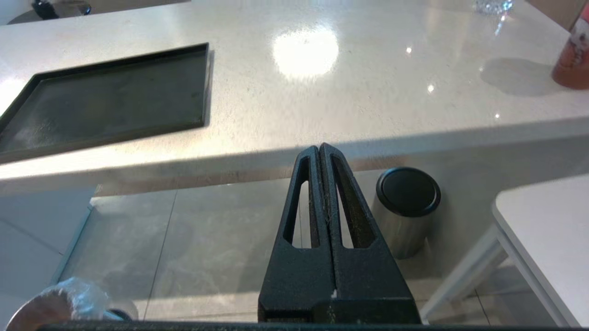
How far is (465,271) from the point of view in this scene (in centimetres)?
54.5

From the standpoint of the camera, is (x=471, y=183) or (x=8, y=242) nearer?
(x=471, y=183)

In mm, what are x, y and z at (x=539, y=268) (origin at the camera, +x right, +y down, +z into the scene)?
(300, 122, 356)

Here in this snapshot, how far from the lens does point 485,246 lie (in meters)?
0.468

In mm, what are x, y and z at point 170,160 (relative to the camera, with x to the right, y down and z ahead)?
(-169, -12, 398)

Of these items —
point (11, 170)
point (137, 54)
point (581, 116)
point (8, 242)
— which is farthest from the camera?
point (8, 242)

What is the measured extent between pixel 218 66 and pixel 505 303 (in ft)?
3.651

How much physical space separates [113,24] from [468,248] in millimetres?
1112

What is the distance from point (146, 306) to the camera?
1.052 metres

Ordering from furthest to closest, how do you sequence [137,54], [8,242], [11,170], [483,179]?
[8,242]
[483,179]
[137,54]
[11,170]

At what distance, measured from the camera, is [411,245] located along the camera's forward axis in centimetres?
100.5

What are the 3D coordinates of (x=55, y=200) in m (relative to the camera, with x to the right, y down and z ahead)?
(-0.904, 0.118, 1.098)

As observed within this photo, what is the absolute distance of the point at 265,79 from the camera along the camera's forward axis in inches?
19.64

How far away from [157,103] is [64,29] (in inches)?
19.85

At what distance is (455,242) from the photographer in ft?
2.897

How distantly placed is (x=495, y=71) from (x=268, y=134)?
36.2 cm

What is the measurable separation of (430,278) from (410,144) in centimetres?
82.0

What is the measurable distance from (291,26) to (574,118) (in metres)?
0.499

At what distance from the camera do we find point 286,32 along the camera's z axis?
1.973ft

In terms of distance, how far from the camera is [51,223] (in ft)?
3.510

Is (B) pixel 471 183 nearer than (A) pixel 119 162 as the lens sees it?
No

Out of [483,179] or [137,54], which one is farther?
[483,179]

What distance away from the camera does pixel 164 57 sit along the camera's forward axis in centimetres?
57.6
